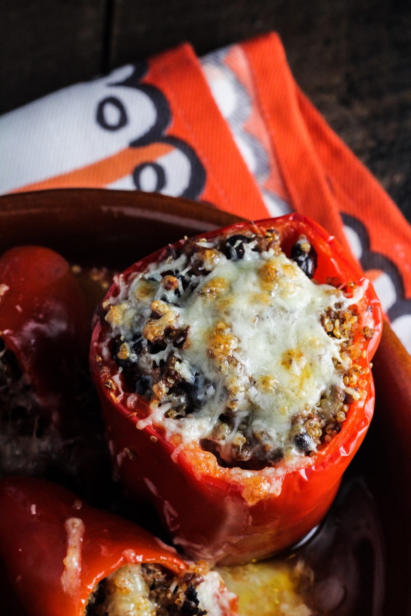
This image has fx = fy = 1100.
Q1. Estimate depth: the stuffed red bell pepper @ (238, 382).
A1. 29 cm

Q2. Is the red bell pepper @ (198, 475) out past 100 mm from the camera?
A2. yes

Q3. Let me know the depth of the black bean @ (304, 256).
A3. 31 cm

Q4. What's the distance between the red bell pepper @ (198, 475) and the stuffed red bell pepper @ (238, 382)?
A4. 3 cm

